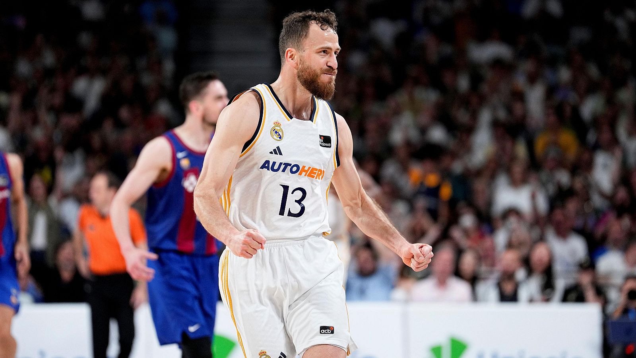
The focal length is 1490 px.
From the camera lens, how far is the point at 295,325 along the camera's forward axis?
8.25 meters

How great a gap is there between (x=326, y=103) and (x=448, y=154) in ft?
57.5

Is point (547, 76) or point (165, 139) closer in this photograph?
point (165, 139)

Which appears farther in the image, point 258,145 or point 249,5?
point 249,5

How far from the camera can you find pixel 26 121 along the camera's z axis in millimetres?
28172

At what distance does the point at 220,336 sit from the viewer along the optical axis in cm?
1664

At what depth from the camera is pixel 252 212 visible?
336 inches

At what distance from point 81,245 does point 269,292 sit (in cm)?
961

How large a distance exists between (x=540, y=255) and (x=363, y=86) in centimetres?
1191

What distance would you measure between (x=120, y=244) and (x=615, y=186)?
1450 centimetres

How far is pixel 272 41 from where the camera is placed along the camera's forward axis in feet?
110

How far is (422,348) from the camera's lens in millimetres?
16609

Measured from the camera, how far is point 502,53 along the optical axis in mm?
31125

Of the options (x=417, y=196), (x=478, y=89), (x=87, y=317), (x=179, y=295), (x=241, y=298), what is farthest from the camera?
(x=478, y=89)

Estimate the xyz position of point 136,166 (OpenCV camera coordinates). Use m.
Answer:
(-1.49, -0.11, 12.26)

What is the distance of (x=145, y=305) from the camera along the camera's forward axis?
1725cm

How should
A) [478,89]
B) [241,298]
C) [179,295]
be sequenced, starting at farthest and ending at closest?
[478,89] → [179,295] → [241,298]

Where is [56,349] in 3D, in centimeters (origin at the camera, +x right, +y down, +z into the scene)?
(-297, 193, 1697)

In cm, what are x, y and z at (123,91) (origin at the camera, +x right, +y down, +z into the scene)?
(-392, -176, 3008)

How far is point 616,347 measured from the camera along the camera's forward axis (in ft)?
50.1

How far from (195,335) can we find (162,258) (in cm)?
79

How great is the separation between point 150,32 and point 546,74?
889 cm

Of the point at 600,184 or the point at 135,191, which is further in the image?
the point at 600,184
